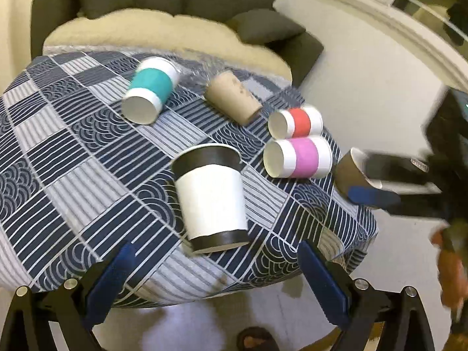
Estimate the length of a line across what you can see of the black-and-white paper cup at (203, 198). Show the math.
Actual span ≈ 5.9 cm
Endpoints: (179, 202), (243, 193)
Span in the image = √((243 - 179)² + (202 - 193)²) = 65 px
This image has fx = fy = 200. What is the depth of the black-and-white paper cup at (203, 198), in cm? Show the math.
Depth = focal length · actual span / span in the image = 200 · 5.9 / 65 = 18.2 cm
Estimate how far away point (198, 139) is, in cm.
28.9
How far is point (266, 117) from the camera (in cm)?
39.6
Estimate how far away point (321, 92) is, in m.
0.80
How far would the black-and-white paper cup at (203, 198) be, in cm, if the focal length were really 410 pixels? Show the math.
Depth = focal length · actual span / span in the image = 410 · 5.9 / 65 = 37.2 cm
